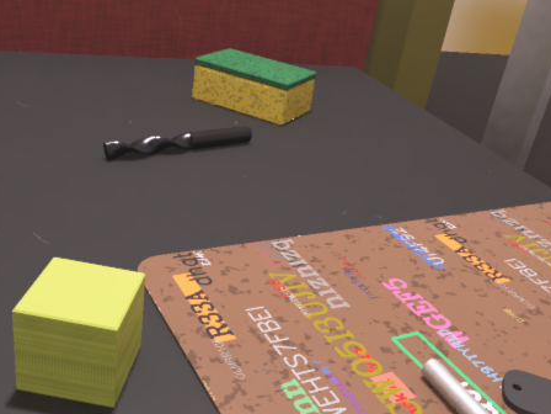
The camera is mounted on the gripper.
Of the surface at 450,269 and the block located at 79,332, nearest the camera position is the block located at 79,332.
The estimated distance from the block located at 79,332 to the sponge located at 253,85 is 0.354 metres.
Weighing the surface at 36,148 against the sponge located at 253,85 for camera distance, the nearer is the surface at 36,148.
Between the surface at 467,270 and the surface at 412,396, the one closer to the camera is the surface at 412,396.
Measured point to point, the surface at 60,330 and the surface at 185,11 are 0.509 metres apart.
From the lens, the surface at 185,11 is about 0.664 metres away.
